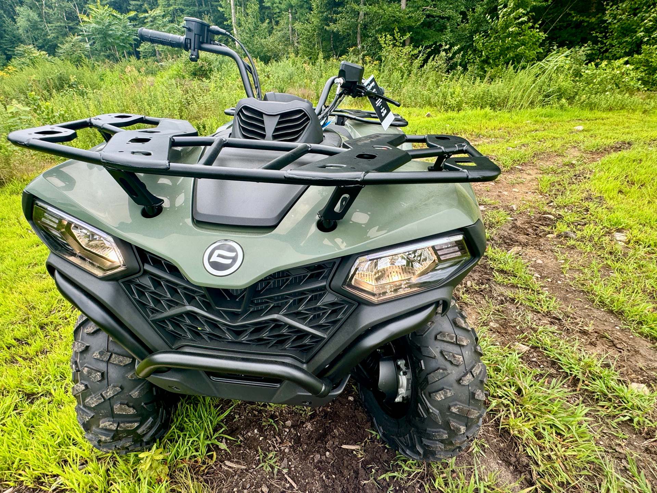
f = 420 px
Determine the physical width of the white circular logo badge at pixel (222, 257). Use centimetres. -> 7.5
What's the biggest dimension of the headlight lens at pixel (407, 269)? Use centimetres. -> 23.6
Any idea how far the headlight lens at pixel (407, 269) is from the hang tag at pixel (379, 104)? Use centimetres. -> 55.8
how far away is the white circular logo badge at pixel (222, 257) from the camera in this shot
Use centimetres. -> 73.2
